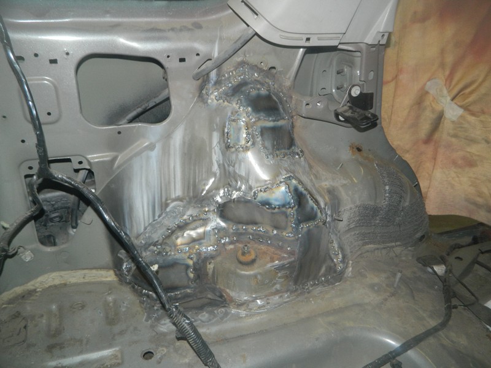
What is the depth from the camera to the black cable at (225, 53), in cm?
93.0
